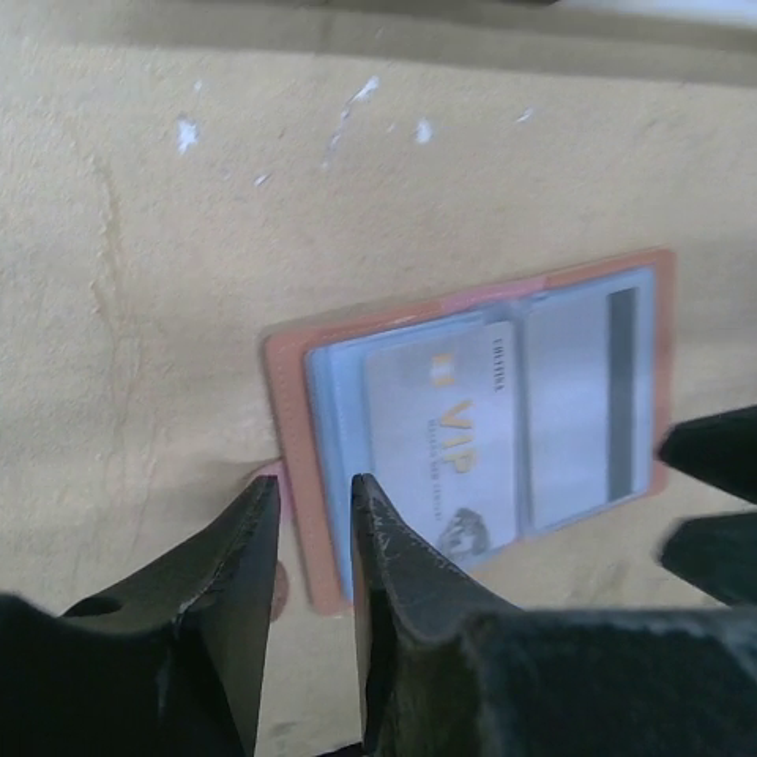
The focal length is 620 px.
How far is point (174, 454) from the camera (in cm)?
18.6
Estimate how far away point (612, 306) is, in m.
0.231
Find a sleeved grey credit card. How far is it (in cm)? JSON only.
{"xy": [443, 398], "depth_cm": 21.4}
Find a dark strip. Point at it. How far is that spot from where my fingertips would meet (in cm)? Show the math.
Where the fingertips would meet: at (314, 487), depth: about 14.8 cm
Dark strip: at (622, 303), depth: about 23.2 cm
Forward = object depth - fingertip depth = 23.2 - 14.8 = 8.4 cm
Right of the fingertips: about 11.2 cm
Down from the fingertips: about -5.5 cm
Distance = sqrt(forward^2 + right^2 + down^2) = sqrt(8.4^2 + 11.2^2 + (-5.5)^2) = 15.0 cm
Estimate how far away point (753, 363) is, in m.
0.270
